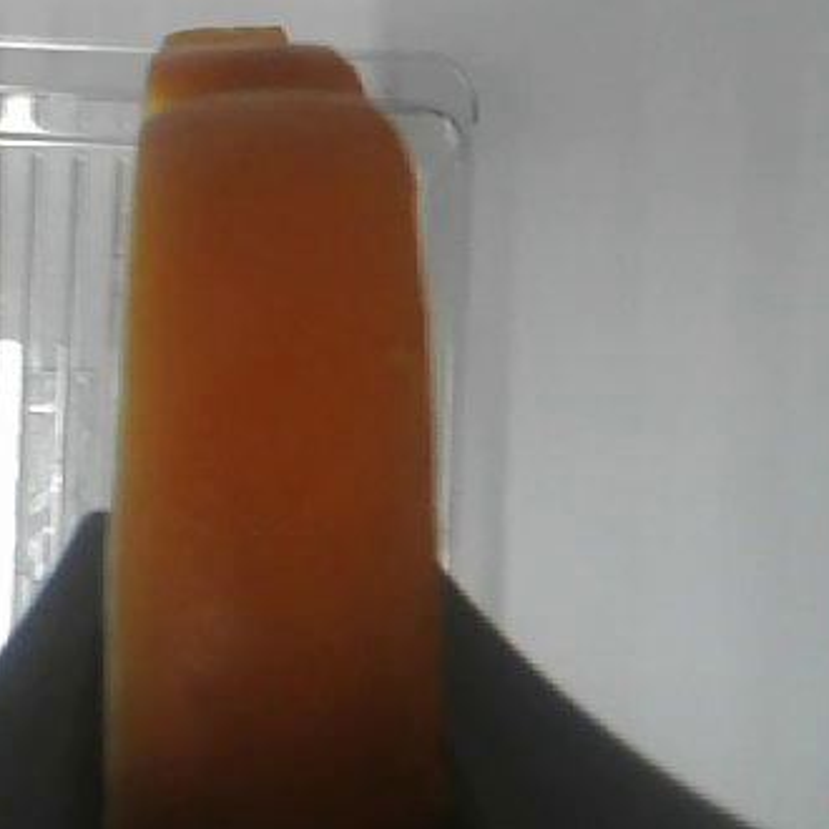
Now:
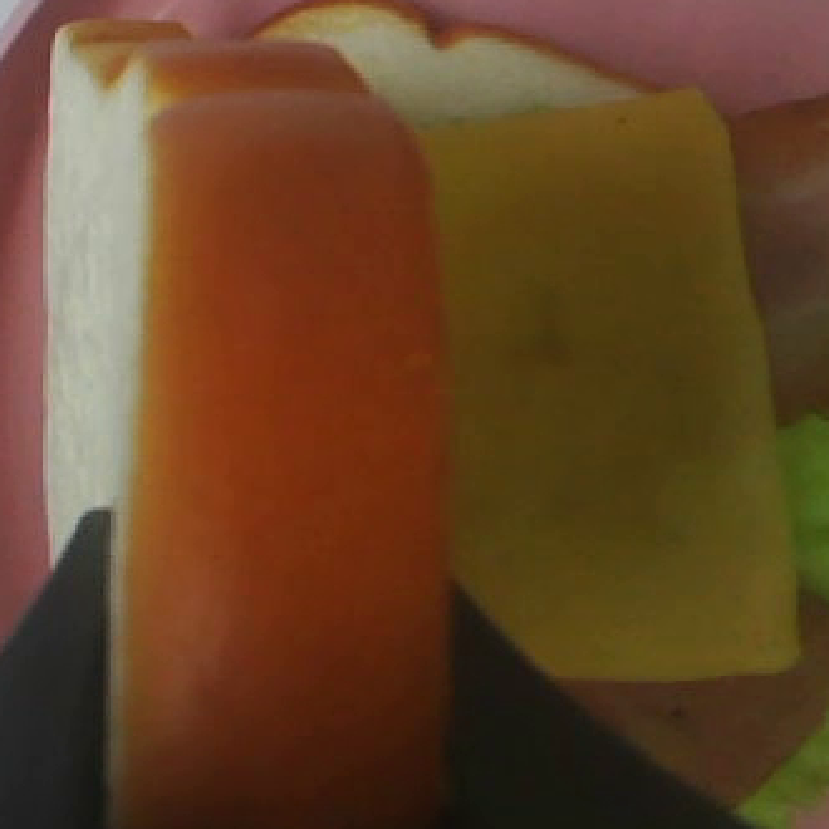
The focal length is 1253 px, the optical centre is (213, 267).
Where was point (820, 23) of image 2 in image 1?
out of view
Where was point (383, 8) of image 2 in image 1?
out of view
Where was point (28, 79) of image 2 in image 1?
out of view
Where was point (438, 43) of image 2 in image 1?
out of view
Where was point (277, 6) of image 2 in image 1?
out of view
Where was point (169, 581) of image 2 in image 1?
moved
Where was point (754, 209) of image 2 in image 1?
out of view
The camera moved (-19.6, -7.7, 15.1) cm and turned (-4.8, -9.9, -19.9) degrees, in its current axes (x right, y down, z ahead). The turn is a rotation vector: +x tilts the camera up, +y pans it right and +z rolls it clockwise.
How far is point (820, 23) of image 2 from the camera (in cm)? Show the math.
In image 1: out of view, so can't triangulate
Depth: about 19.6 cm
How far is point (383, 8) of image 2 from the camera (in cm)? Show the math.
In image 1: out of view, so can't triangulate
Depth: about 19.6 cm
